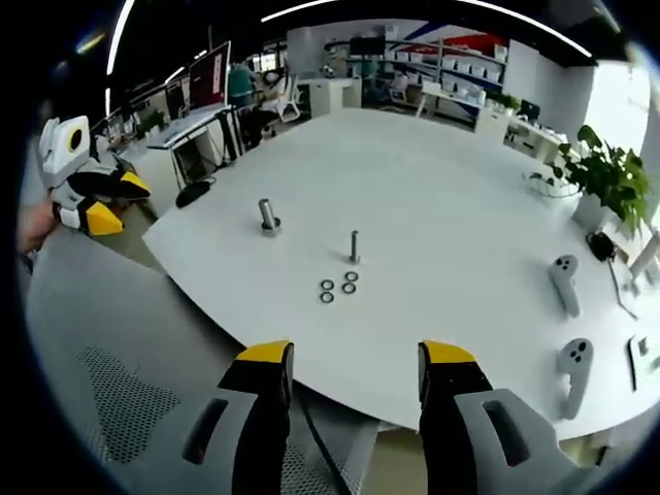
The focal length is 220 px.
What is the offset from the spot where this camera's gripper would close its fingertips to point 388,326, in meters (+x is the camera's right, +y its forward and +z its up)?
(0.039, 0.127, -0.042)

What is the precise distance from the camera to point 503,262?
316mm

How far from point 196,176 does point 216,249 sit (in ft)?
8.049

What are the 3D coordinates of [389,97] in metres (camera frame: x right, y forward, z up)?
(0.841, 3.583, 3.013)

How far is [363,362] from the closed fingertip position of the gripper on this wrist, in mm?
123

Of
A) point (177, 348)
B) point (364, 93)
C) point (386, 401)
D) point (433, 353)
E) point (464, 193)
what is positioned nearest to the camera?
point (433, 353)

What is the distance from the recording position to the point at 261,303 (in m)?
0.276

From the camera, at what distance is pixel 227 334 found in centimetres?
24.6

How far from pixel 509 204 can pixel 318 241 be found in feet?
1.574

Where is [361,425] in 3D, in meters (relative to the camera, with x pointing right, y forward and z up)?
(0.015, 0.172, -0.186)

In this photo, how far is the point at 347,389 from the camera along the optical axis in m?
0.203

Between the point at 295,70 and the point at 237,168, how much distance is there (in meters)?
5.918

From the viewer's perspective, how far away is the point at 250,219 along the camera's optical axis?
0.397m

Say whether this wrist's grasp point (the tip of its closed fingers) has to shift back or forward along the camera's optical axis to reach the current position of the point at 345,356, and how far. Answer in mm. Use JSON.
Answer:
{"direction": "forward", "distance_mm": 102}

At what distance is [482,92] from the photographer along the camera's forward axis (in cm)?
203.7

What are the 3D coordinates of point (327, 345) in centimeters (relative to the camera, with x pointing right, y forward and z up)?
(-2.3, 23.8, -11.6)

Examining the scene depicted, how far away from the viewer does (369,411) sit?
0.601ft

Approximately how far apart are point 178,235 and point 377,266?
422 mm

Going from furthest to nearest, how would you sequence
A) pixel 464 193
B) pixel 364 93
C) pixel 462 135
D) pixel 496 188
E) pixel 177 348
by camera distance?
pixel 364 93, pixel 462 135, pixel 496 188, pixel 464 193, pixel 177 348

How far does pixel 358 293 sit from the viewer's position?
28.7 cm

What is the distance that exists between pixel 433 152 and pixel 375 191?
13.09 inches

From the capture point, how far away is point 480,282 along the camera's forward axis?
0.292m

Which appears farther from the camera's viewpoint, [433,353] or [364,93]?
[364,93]

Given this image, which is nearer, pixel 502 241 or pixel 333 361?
pixel 333 361

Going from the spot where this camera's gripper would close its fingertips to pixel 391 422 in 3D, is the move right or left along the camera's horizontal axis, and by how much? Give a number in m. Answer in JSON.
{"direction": "right", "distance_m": 0.035}

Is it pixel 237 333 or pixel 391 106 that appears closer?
pixel 237 333

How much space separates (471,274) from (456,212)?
0.508 ft
